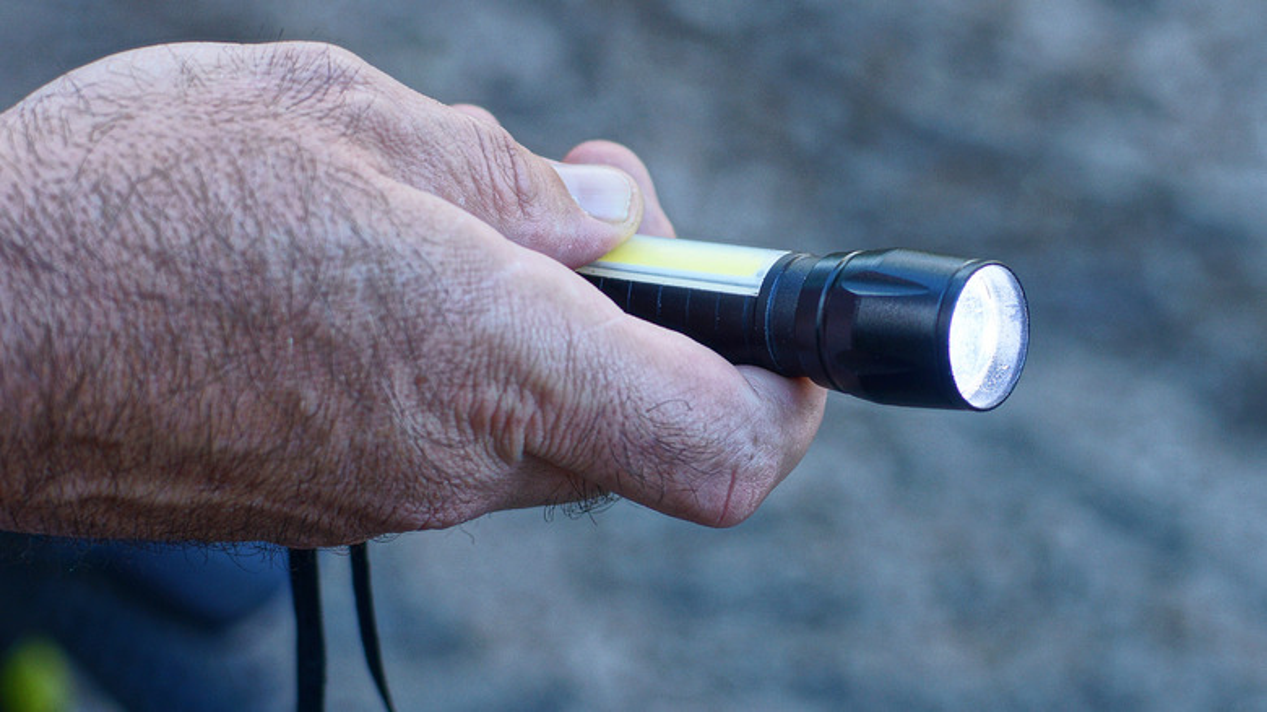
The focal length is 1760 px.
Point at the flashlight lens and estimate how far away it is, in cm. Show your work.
Pixel: (988, 337)
Opposite edges: (981, 408), (994, 265)
Apparent size = sqrt((994 - 981)**2 + (408 - 265)**2) = 144 px
True size ~ 2.3 cm
Distance = focal length * true size / apparent size = 1760 * 2.3 / 144 = 28.1 cm
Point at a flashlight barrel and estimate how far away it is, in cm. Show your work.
Pixel: (832, 317)
Opposite edges: (582, 272), (1024, 350)
Apparent size = sqrt((1024 - 582)**2 + (350 - 272)**2) = 449 px
True size ~ 7.2 cm
Distance = focal length * true size / apparent size = 1760 * 7.2 / 449 = 28.2 cm
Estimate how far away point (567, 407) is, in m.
0.284
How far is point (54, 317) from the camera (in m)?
0.271
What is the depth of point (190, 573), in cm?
40.4
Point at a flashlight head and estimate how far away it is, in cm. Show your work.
Pixel: (918, 329)
Opposite edges: (798, 311), (1027, 343)
Apparent size = sqrt((1027 - 798)**2 + (343 - 311)**2) = 231 px
True size ~ 3.6 cm
Distance = focal length * true size / apparent size = 1760 * 3.6 / 231 = 27.4 cm
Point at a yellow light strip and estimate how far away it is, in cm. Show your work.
Pixel: (687, 264)
Opposite edges: (582, 267), (785, 254)
Apparent size = sqrt((785 - 582)**2 + (267 - 254)**2) = 203 px
True size ~ 3.5 cm
Distance = focal length * true size / apparent size = 1760 * 3.5 / 203 = 30.3 cm
